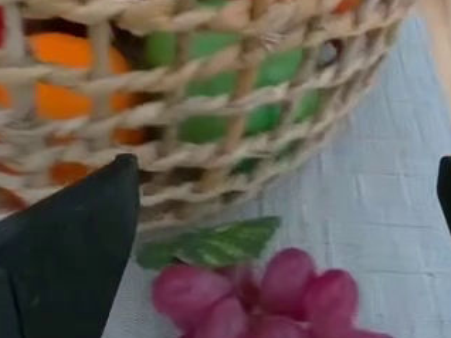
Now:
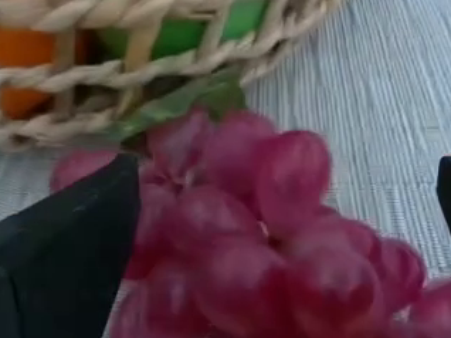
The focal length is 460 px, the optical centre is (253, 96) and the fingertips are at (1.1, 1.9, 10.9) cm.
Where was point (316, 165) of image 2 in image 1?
[351, 297]
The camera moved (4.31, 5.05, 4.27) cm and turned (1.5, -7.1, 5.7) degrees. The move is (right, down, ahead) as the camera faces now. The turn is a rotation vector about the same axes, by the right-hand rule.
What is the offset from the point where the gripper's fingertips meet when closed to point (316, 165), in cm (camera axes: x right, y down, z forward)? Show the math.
Match in image 1: (351, 297)
Lens distortion: small
Without the rotation = (351, 297) rotated by (-1.5, 7.1, -5.7) degrees = (435, 305)
Disparity in y = 305 - 165 = 140 px
Pixels from centre = 305 - 96 = 209 px
Depth = (focal length · move down - pixels from centre · move ahead) / disparity = (460 · 5.05 - 209 · 4.27) / 140 = (2323 - 892.43) / 140 = 1430.57 / 140 = 10.2 cm
Right of the camera = (x - centre x) · depth / focal length = (316 - 253) · 10.2 / 460 = 1.4 cm
Down from the camera = (y - centre y) · depth / focal length = (165 - 96) · 10.2 / 460 = 1.5 cm
From the fingertips = (right, down, depth) - fingertips = (1.4, 1.5, 10.2) - (1.1, 1.9, 10.9) = (0.3, -0.4, -0.7) cm
If I closed now, would that point be between the fingertips? yes
